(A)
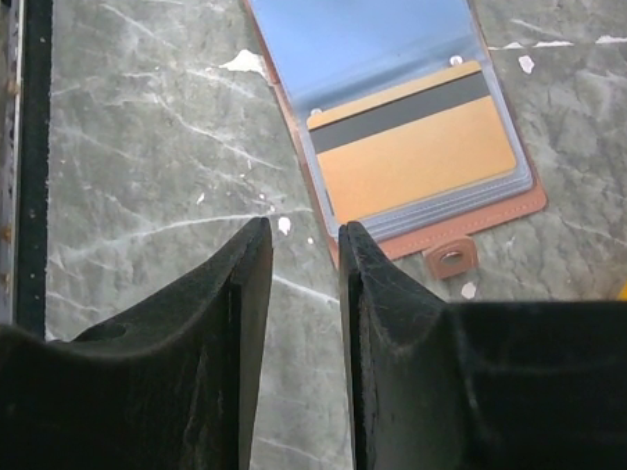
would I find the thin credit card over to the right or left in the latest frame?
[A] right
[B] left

A

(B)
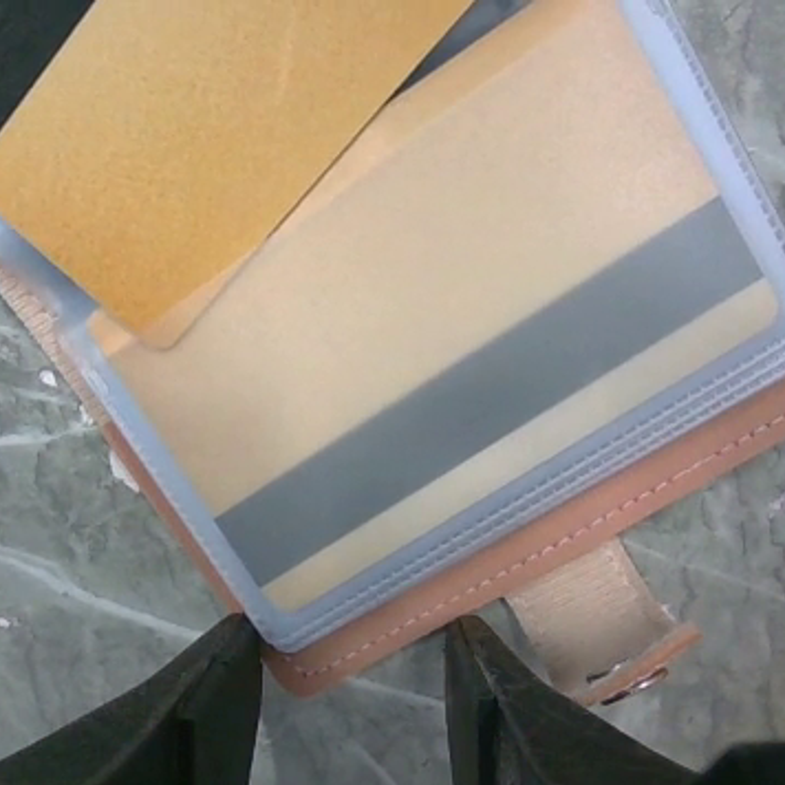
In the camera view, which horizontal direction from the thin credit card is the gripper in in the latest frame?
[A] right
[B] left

A

